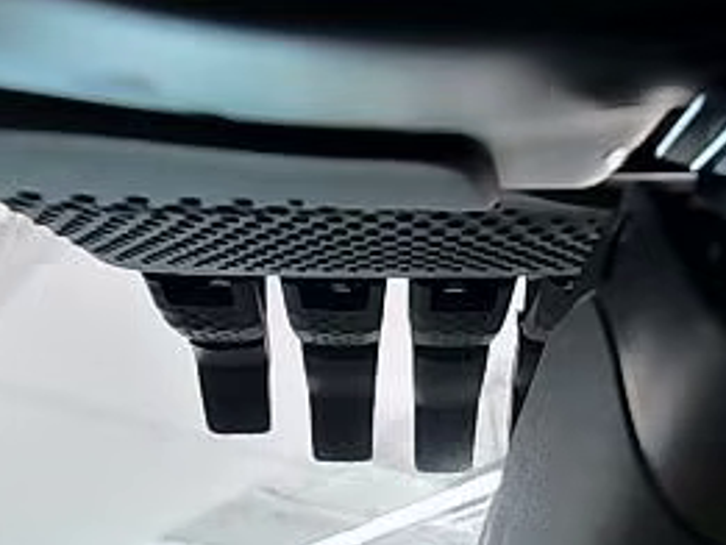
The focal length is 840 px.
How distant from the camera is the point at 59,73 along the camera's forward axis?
2.42 inches

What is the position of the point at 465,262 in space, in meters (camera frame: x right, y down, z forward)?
(0.011, -0.001, 0.090)

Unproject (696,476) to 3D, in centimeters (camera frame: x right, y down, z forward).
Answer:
(2.2, 1.3, 5.2)

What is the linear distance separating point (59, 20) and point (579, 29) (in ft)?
0.106

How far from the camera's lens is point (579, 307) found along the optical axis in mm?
63

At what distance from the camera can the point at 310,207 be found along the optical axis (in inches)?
3.07

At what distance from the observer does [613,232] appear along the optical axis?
63 millimetres

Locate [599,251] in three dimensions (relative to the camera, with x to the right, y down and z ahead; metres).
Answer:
(0.018, -0.002, 0.065)

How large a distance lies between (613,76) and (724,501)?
28 mm

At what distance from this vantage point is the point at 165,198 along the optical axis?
78mm

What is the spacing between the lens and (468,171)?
0.219 feet

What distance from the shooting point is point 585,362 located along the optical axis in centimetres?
6.2

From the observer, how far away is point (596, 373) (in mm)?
60

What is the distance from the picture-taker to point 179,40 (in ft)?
0.191
